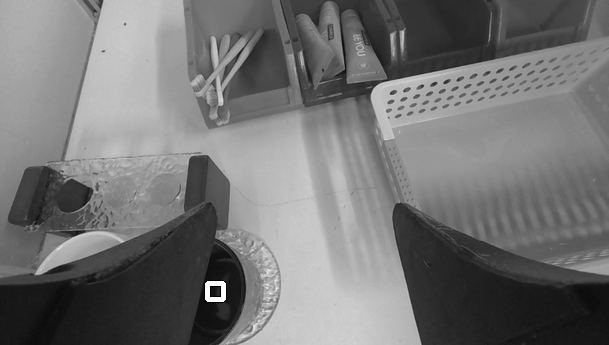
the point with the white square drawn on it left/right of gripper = Left
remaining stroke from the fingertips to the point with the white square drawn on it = 3.1 cm
